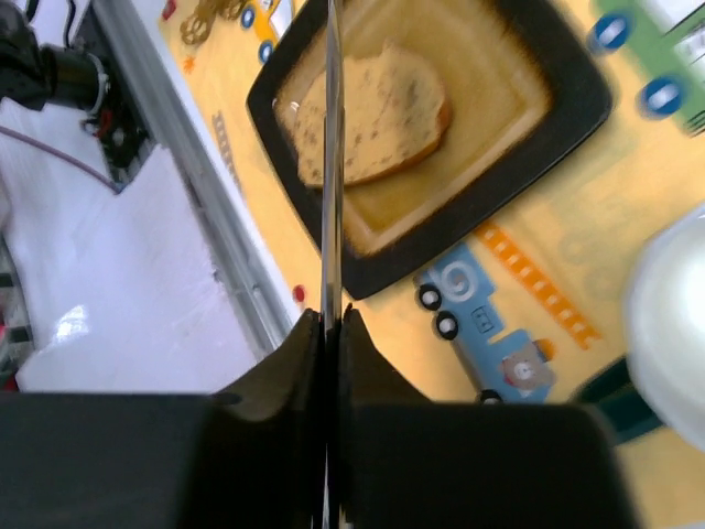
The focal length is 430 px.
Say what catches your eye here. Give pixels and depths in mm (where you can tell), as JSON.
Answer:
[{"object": "slice", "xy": [369, 116], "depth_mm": 269}, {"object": "thin metal utensil", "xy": [331, 165]}]

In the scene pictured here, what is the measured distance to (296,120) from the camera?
0.32 metres

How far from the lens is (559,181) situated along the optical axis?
0.23m

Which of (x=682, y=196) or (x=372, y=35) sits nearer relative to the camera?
(x=682, y=196)

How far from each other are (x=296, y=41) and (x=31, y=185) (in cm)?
61.6

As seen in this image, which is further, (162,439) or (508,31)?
(508,31)

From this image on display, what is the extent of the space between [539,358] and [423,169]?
0.438 feet

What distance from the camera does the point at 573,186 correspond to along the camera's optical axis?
0.757ft

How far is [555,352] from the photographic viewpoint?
242 mm

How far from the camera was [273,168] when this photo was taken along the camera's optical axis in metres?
0.33

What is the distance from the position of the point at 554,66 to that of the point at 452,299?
5.54 inches

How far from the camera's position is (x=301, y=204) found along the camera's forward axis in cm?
31.7

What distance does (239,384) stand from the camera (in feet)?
0.28

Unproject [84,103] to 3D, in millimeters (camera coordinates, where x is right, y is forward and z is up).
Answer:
(-307, 487, 192)

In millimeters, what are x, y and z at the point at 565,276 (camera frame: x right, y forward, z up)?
(117, 236, -3)

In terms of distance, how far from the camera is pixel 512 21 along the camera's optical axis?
8.96 inches

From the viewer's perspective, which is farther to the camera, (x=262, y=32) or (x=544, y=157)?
(x=262, y=32)

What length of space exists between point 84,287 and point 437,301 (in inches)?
20.96
